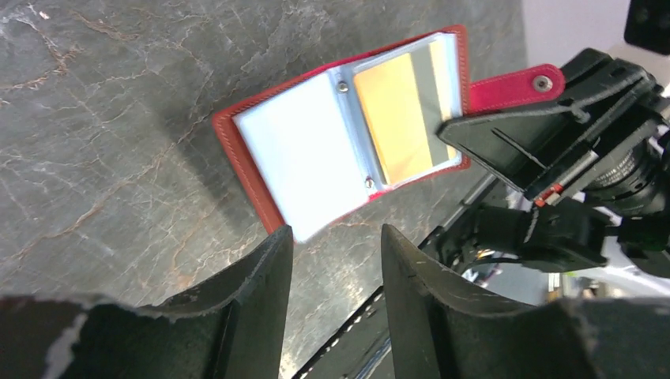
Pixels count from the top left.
Operator: If the robot was trying to centre the red cover at <503, 91>, did its aim overshoot to the right?
Robot: no
Operator: If a spotlight crossed the photo starting at the left edge, would it light the red cover at <503, 91> after or before lighting the centre?
Robot: after
